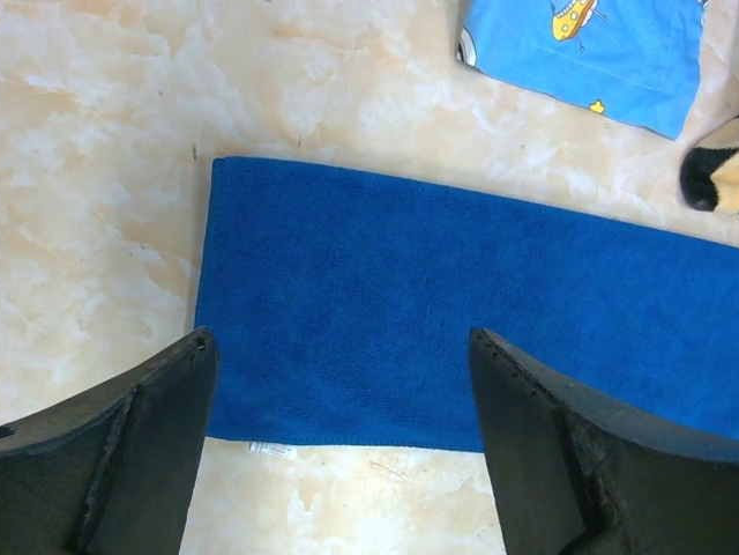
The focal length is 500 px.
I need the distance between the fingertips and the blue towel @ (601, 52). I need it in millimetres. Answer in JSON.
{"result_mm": 281}
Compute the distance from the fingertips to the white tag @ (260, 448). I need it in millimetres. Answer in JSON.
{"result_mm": 153}
